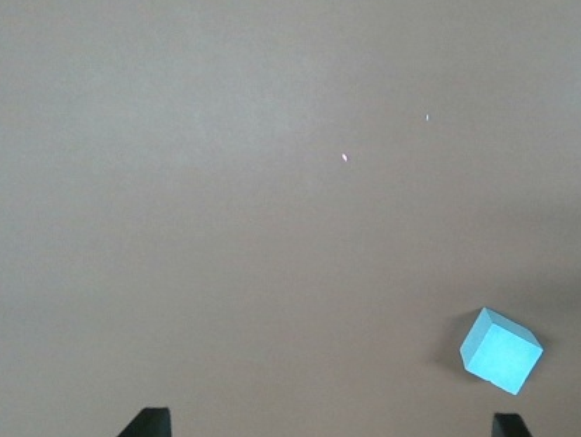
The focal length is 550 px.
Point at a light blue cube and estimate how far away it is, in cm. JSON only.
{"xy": [500, 351], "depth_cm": 57.8}
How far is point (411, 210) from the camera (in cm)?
61.0
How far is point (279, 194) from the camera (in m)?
0.614
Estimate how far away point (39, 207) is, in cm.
62.8
